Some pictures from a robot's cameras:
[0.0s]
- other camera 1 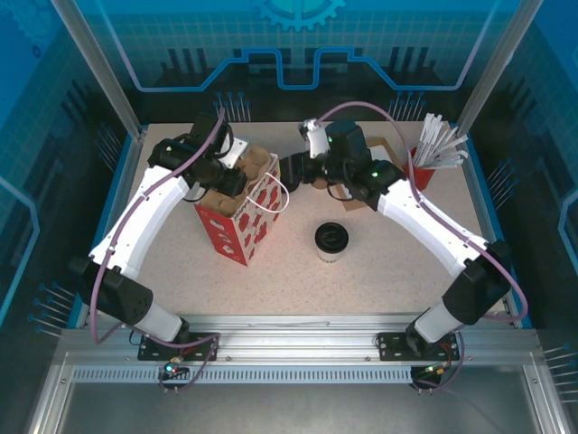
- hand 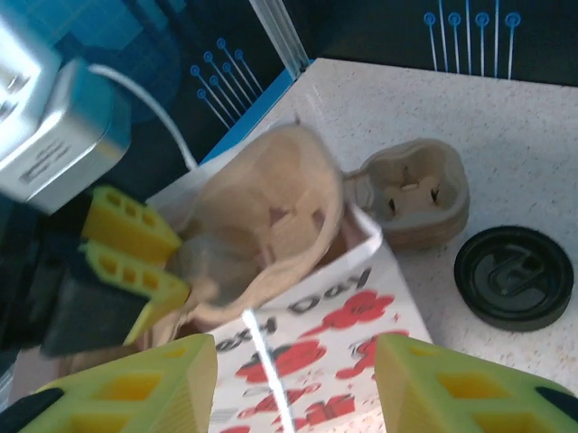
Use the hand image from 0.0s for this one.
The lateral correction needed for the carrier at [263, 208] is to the left.
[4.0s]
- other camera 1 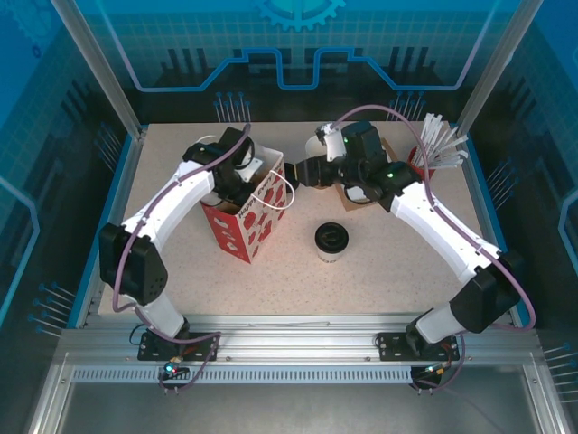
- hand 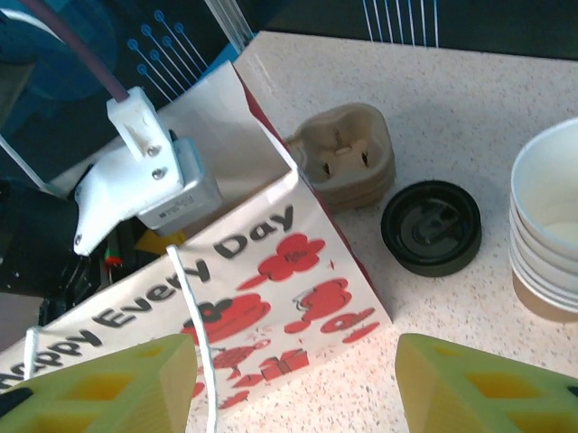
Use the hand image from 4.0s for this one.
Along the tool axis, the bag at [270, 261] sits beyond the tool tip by 9.7 cm.
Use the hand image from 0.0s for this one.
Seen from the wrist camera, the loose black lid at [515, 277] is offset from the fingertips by 20.1 cm right.
